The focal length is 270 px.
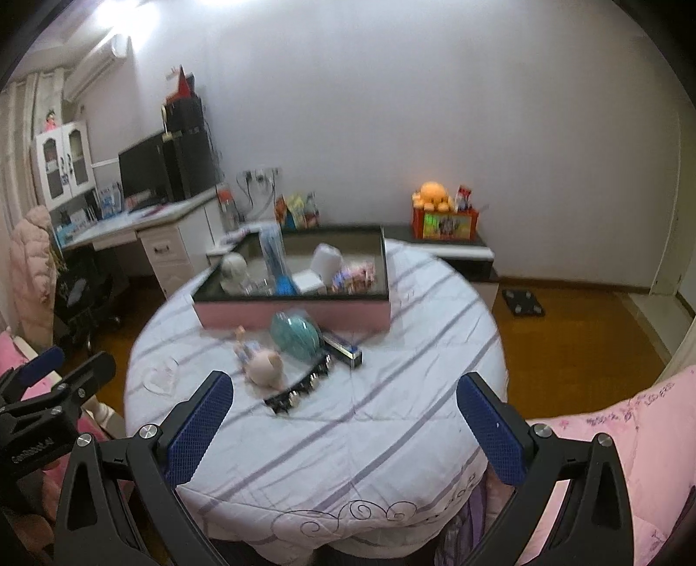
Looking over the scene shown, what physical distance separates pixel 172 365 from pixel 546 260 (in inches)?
79.08

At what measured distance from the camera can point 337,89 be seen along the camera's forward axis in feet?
3.512

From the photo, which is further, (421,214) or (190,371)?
(421,214)

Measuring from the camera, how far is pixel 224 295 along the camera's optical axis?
335mm

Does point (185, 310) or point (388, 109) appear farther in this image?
point (388, 109)

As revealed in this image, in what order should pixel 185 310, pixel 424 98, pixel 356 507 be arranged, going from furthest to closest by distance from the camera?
pixel 424 98 → pixel 185 310 → pixel 356 507

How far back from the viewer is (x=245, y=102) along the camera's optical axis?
1126 mm

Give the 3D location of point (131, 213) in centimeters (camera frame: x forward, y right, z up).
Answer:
(129.1, -138.9, 56.0)

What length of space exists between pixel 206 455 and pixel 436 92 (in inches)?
61.92

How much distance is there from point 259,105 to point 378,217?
3.098 ft

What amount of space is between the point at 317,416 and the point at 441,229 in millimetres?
1211

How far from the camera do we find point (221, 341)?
0.341 meters

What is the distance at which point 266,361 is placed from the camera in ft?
0.891

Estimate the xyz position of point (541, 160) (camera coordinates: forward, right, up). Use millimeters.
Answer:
(1088, 1157, 804)

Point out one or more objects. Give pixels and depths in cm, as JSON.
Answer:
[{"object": "doll", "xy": [259, 358], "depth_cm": 27.3}, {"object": "black hair clip", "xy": [300, 390], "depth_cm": 27.1}]

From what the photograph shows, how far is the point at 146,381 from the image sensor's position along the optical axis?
0.910ft

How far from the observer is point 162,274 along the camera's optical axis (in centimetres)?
120.1

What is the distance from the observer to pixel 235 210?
1438mm
